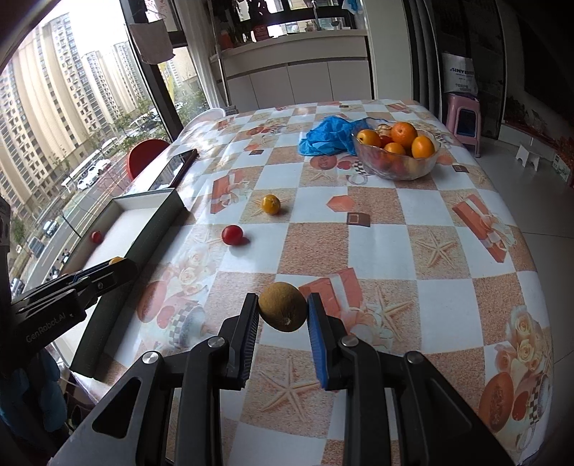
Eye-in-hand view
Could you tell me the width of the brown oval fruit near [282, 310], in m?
0.027 m.
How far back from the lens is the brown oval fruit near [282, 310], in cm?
10.5 cm.
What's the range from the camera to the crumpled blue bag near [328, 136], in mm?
314 mm.
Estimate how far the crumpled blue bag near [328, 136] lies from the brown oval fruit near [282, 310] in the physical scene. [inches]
11.8 in.
